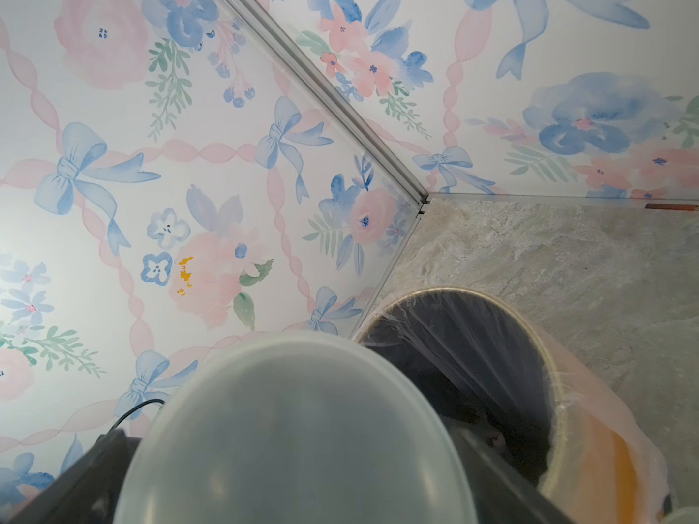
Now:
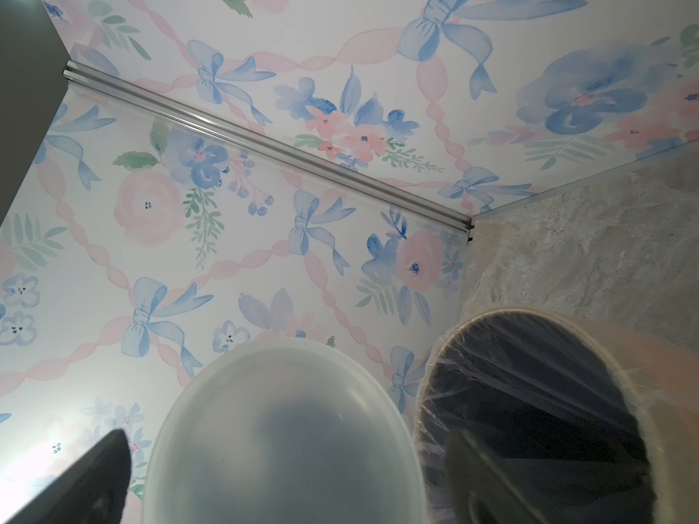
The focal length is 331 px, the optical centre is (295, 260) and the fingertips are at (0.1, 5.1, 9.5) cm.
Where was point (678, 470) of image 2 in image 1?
[570, 455]
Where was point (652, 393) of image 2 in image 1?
[574, 395]
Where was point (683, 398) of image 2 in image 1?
[590, 405]
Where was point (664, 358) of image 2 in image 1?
[581, 369]
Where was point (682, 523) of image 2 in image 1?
[557, 491]
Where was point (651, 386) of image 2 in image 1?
[574, 389]
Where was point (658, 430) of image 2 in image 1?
[568, 424]
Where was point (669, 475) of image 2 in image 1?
[564, 457]
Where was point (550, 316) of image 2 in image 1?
[508, 309]
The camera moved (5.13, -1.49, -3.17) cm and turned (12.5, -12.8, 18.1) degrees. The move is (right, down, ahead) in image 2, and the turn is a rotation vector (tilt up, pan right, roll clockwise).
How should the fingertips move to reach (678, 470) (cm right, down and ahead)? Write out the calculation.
Match in image 1: (570, 455)
Lens distortion: small
Without the rotation = (570, 455) rotated by (-12.5, 12.8, -18.1) degrees = (893, 487)
Parallax in x = 893 - 678 = 215 px
Pixels from centre = 893 - 295 = 598 px
Depth = (focal length * move right - pixels from centre * move ahead) / parallax = (331 * 5.13 - 598 * (-3.17)) / 215 = (1698.03 - (-1895.66)) / 215 = 3593.69 / 215 = 16.7 cm
Right of the camera ~ 19.4 cm
Down from the camera ~ 9.9 cm
From the fingertips = (right, down, depth) - fingertips = (19.4, 9.9, 16.7) - (0.1, 5.1, 9.5) = (19.3, 4.8, 7.2) cm
Would the fingertips close on that exact spot? no
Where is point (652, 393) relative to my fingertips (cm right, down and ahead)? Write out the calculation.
Match in image 1: (574, 395)
Lens distortion: small
Without the rotation = (574, 395) rotated by (-12.5, 12.8, -18.1) degrees = (838, 391)
Parallax in x = 838 - 652 = 186 px
Pixels from centre = 838 - 295 = 543 px
Depth = (focal length * move right - pixels from centre * move ahead) / parallax = (331 * 5.13 - 543 * (-3.17)) / 186 = (1698.03 - (-1721.31)) / 186 = 3419.34 / 186 = 18.4 cm
Right of the camera ~ 19.9 cm
Down from the camera ~ 6.9 cm
From the fingertips = (right, down, depth) - fingertips = (19.9, 6.9, 18.4) - (0.1, 5.1, 9.5) = (19.8, 1.8, 8.9) cm
Would the fingertips close on that exact spot? no
